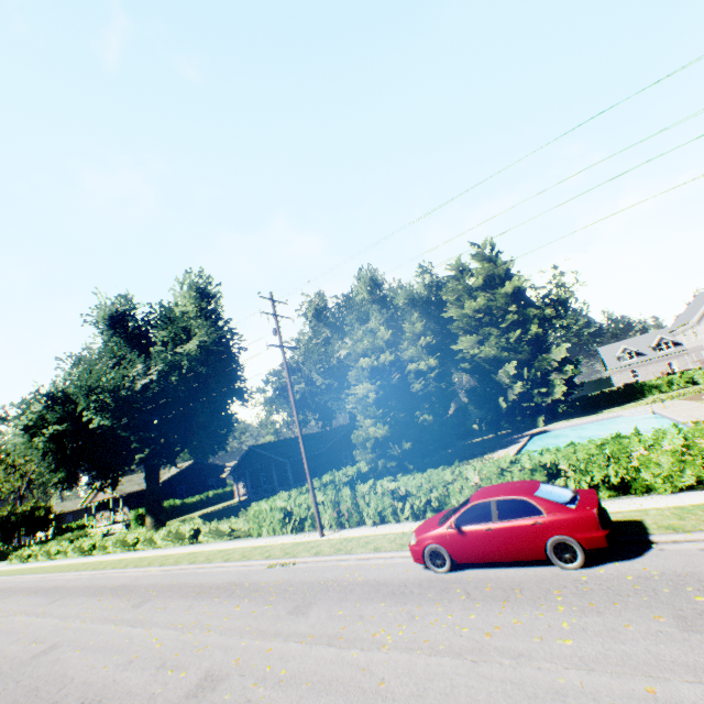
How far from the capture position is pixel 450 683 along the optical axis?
17.2 ft

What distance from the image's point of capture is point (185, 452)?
212 feet

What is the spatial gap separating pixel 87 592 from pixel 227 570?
839 centimetres

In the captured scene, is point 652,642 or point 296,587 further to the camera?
point 296,587

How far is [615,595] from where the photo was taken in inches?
248

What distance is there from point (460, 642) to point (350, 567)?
5.75m

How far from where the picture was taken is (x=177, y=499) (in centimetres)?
4556

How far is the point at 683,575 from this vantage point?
20.9 feet

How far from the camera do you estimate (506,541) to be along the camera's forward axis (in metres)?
8.23

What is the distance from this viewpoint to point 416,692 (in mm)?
5238

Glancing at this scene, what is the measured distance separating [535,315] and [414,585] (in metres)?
42.0

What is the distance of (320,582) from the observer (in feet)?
34.6

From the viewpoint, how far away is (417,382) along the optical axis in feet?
119

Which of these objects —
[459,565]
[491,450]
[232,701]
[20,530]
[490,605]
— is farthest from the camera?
[20,530]

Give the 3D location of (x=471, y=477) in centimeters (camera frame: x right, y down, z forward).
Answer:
(441, 465, 1299)

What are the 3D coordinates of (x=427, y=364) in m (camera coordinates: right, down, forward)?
(8.92, 1.50, 41.66)

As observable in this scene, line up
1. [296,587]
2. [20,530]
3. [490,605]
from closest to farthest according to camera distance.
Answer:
[490,605], [296,587], [20,530]

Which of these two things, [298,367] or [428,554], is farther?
[298,367]

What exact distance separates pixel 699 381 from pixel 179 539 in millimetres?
54627

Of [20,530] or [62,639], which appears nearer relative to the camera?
[62,639]

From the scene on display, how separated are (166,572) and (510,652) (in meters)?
17.1

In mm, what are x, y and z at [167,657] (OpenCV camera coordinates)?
(-4339, 7188, 8289)

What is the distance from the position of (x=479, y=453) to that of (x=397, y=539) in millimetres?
20168
